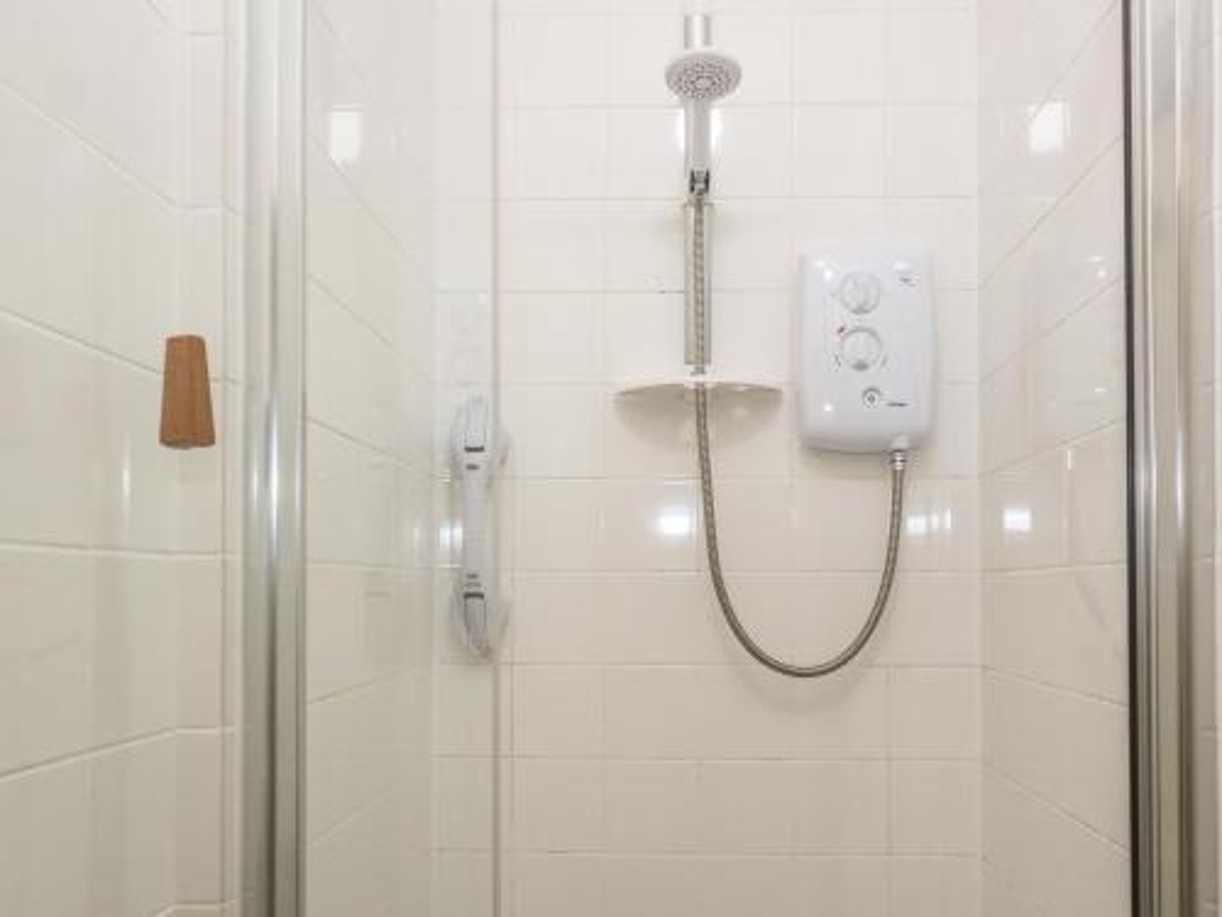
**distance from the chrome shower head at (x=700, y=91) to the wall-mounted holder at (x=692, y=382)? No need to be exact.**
about 0.4 m

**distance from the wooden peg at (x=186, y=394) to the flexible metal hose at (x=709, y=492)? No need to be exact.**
about 0.9 m

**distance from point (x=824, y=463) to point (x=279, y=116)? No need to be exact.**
about 1.1 m

